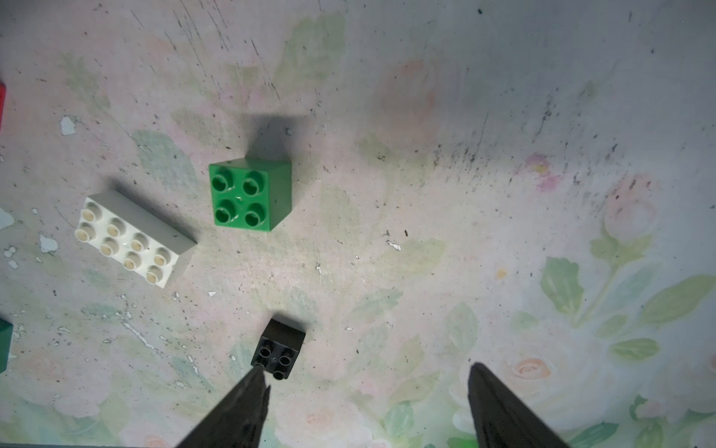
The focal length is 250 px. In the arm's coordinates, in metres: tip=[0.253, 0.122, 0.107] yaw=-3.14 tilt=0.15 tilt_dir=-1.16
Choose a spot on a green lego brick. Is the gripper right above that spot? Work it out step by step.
Green lego brick: pixel (250, 182)
Where the gripper would land: (371, 259)
Error right in the picture ≈ -0.064 m
Error up in the picture ≈ 0.058 m
Picture right, in the arm's axes = (cos(yaw), sin(yaw)) = (cos(-3.14), sin(-3.14)) = (-1.000, -0.002)
Picture up, in the arm's axes = (-sin(yaw), cos(yaw)) = (0.002, -1.000)
Move = error right × picture right + error up × picture up = -0.064 × (-1.000, -0.002) + 0.058 × (0.002, -1.000) = (0.064, -0.058) m
Goal = tip + move = (0.253, 0.122) + (0.064, -0.058) = (0.317, 0.064) m
Distance to move = √(0.064² + (-0.058)²) = 0.086 m
Lined up (within 0.02 m)? 0.086 ≥ 0.02, so no
